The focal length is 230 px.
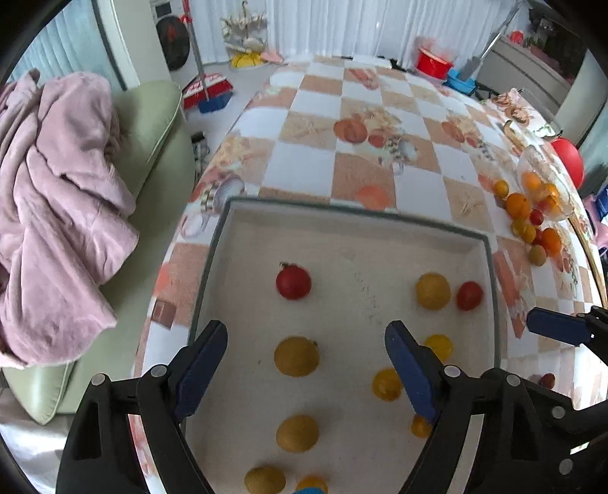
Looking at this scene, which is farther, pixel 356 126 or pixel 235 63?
pixel 235 63

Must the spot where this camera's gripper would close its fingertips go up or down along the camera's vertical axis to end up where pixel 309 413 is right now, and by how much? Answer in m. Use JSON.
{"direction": "down", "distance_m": 0.066}

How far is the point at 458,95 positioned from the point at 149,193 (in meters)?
0.78

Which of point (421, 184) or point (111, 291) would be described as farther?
point (111, 291)

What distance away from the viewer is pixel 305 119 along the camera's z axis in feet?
0.80

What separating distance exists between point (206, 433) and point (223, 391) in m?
0.04

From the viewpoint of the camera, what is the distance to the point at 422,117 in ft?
0.89

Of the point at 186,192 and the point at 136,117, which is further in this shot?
the point at 186,192

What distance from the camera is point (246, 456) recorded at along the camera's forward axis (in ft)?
0.38

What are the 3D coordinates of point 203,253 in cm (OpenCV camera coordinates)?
(-8.1, -0.5, 17.2)

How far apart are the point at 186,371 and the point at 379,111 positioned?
0.34 meters

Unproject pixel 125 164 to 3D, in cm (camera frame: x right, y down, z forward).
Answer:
(-41.0, -21.6, 38.1)

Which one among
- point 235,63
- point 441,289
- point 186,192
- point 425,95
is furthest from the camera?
point 235,63

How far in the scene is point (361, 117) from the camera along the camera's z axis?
0.26 meters

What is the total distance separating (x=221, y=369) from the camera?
0.14m

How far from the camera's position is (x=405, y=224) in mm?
158

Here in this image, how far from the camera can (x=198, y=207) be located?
18.8 cm

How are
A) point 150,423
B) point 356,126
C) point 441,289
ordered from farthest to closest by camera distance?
1. point 356,126
2. point 441,289
3. point 150,423

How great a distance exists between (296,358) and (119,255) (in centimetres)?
38.0

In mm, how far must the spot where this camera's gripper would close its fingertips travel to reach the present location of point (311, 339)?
27

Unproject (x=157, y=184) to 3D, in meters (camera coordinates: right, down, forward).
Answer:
(-0.405, -0.206, 0.522)

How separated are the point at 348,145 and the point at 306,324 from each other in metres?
0.19

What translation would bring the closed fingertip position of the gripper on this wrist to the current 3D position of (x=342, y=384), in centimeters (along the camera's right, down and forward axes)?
(2.4, 4.7, 0.8)

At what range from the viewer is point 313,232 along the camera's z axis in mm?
180

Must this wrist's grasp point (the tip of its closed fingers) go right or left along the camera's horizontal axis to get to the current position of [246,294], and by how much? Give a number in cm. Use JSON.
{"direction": "left", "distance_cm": 4.2}

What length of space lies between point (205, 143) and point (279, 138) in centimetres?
103.9

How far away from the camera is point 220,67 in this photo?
1.50m
